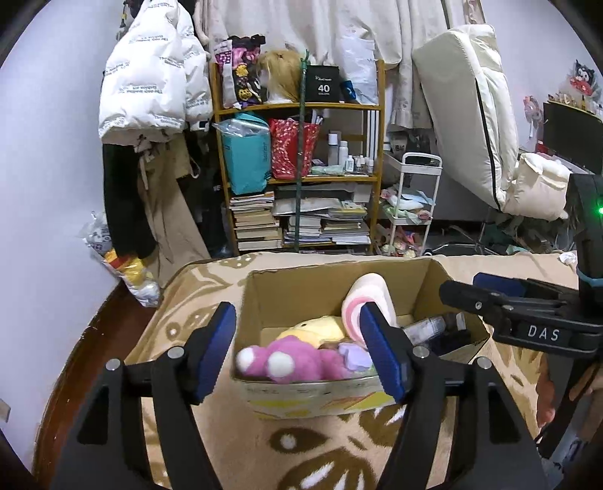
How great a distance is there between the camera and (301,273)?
0.884 ft

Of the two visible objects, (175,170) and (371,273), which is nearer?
(371,273)

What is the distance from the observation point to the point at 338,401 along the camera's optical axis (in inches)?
6.83

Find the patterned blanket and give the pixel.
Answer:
[302, 449]

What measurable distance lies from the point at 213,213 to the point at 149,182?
0.358 meters

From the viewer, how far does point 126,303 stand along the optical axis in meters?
0.921

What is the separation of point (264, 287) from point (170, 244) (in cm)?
83.6

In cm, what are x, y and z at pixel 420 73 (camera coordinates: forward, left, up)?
(78.2, -59.5, 83.9)

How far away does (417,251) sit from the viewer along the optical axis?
1.058 m

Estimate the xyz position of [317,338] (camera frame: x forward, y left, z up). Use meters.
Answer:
(0.237, -0.021, -0.100)

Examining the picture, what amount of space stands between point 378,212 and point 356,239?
171 millimetres

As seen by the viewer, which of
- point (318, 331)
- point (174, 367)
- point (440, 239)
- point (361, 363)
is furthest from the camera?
point (440, 239)

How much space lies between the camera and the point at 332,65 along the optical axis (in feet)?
2.584

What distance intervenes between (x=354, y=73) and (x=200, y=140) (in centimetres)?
75.3

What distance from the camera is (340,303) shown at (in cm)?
29.9

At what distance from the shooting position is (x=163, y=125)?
50.5 cm

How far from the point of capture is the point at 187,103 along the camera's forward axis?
633mm

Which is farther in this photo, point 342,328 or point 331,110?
point 331,110

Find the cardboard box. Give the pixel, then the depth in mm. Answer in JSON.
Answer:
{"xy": [324, 279], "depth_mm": 276}
